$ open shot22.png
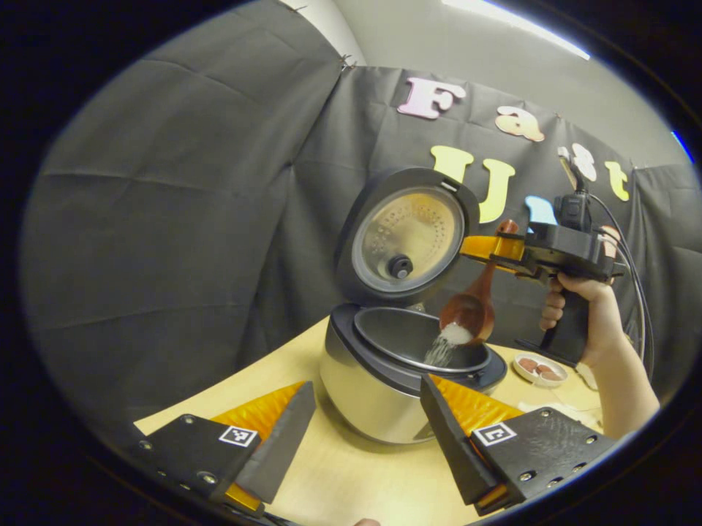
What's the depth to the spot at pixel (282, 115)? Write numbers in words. sixty-nine centimetres
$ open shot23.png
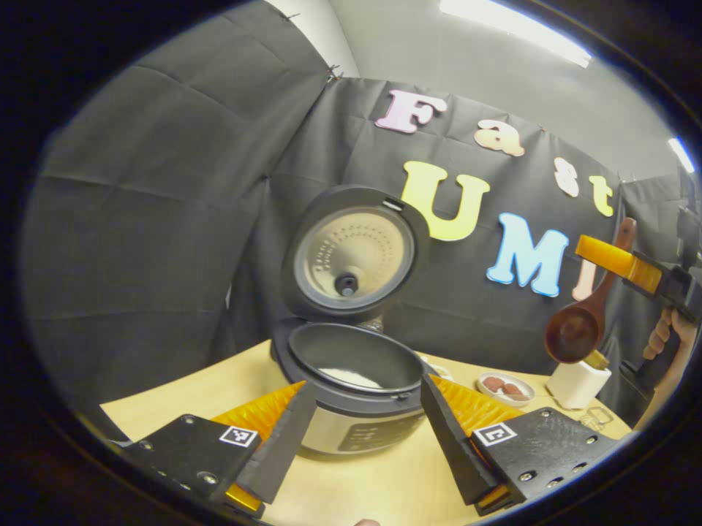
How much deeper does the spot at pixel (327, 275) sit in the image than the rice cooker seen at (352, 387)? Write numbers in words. eighteen centimetres
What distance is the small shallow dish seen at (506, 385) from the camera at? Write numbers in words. fifty-two centimetres
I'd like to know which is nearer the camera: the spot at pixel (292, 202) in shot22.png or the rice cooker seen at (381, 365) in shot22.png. the rice cooker seen at (381, 365) in shot22.png
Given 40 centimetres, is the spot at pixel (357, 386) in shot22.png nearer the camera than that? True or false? true
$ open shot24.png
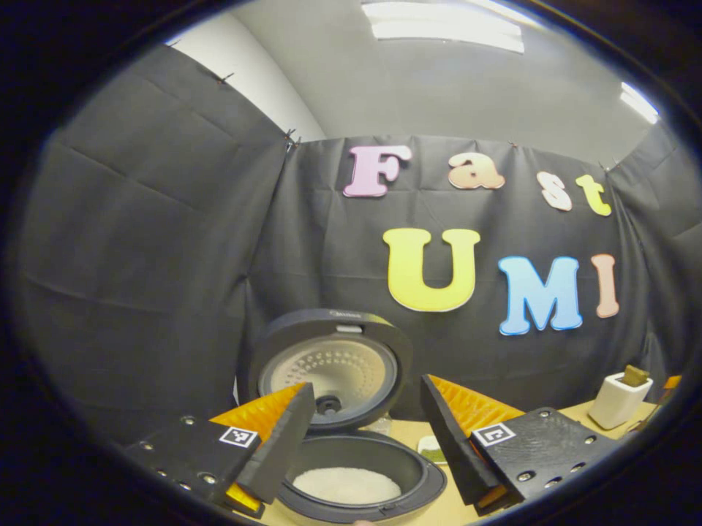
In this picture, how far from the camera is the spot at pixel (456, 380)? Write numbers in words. sixty-four centimetres
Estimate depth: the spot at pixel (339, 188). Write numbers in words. ninety-nine centimetres
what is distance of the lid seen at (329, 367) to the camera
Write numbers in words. thirty-two centimetres
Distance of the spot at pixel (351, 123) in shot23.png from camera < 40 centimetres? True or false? false
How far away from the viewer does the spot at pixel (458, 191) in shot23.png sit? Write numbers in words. eighty-two centimetres
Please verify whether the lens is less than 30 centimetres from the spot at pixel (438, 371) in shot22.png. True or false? true
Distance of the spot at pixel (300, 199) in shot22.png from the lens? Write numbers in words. eighty-seven centimetres
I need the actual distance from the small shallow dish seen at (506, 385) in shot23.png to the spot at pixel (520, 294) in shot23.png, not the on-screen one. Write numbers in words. forty-two centimetres
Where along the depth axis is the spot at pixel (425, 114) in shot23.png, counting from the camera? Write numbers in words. eighty-five centimetres
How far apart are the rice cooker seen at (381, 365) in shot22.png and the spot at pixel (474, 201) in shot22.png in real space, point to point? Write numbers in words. thirty-three centimetres
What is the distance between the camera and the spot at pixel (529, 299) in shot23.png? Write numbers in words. seventy-four centimetres
